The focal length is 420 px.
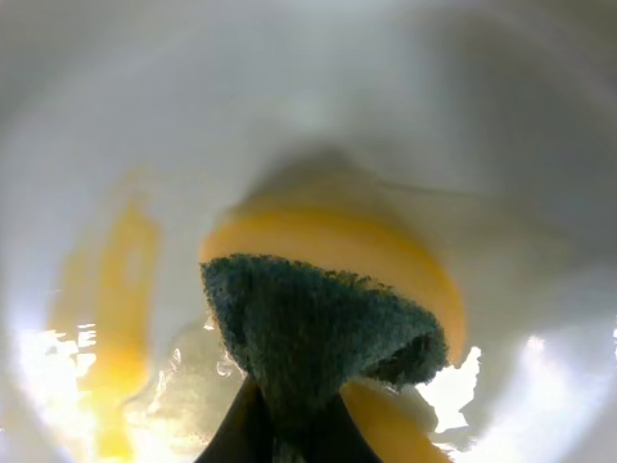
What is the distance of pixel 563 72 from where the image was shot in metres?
0.091

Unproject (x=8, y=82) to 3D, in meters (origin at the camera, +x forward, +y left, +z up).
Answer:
(0.078, 0.058, 0.029)

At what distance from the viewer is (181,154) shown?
0.085 meters

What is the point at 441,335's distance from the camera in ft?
0.339

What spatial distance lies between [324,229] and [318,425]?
4.1 cm

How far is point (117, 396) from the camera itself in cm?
10.1

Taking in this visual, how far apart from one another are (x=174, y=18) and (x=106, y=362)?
0.255 feet

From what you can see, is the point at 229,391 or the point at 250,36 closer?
the point at 250,36

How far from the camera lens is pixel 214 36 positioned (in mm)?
79

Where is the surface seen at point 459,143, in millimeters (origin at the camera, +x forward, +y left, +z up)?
(90, -32, 19)

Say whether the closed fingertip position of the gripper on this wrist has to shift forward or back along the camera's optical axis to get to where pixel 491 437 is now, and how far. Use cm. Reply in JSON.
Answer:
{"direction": "forward", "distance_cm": 1.9}

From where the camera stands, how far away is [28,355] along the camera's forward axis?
9.5 cm

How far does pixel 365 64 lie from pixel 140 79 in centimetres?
4.4

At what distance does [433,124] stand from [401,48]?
0.017m

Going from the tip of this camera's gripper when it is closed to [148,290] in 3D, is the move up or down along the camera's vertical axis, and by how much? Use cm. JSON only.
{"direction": "up", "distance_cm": 2.1}

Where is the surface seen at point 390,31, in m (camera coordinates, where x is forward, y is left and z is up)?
(0.082, -0.016, 0.039)

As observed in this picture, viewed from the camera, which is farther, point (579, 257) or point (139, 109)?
point (579, 257)

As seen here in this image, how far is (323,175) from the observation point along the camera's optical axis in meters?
0.089

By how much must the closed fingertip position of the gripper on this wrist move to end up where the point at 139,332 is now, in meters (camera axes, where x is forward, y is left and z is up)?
(0.001, 0.035, 0.010)

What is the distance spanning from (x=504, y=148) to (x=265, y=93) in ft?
0.174

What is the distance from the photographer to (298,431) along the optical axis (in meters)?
0.073

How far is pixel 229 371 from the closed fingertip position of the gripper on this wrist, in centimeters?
1.6

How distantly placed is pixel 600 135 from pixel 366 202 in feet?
0.181

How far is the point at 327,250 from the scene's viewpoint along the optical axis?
90mm
